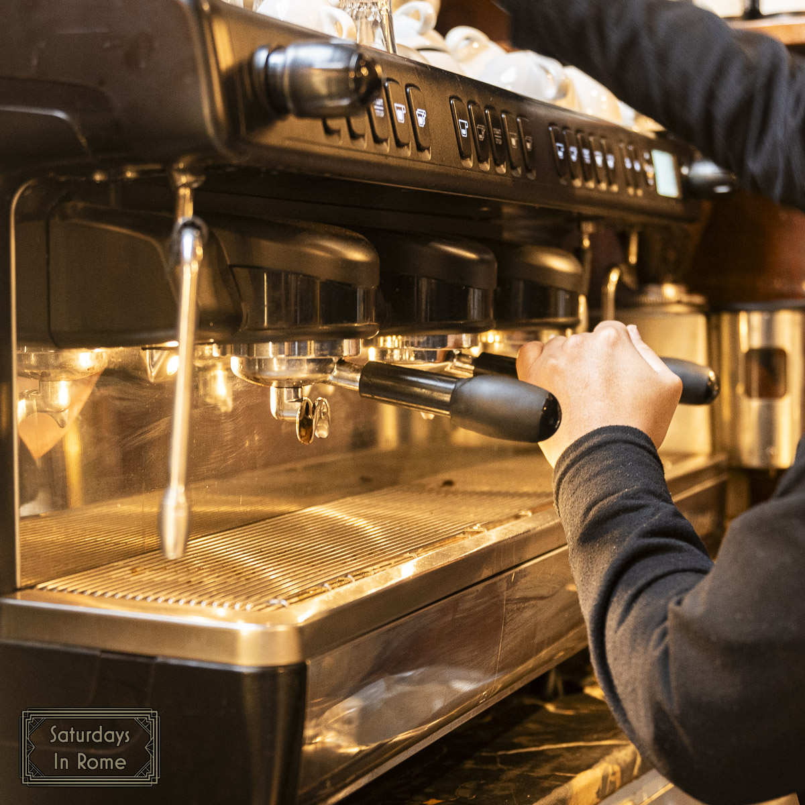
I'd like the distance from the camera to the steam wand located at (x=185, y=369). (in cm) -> 93.6
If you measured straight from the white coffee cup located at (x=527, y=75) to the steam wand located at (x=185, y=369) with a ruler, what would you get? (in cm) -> 55.1
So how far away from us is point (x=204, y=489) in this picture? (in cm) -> 130.2
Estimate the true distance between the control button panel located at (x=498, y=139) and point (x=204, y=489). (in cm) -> 38.5
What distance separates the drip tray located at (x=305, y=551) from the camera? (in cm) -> 121.7
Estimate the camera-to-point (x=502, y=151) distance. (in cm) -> 117.1
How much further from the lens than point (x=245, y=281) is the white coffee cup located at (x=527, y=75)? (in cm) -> 30.1
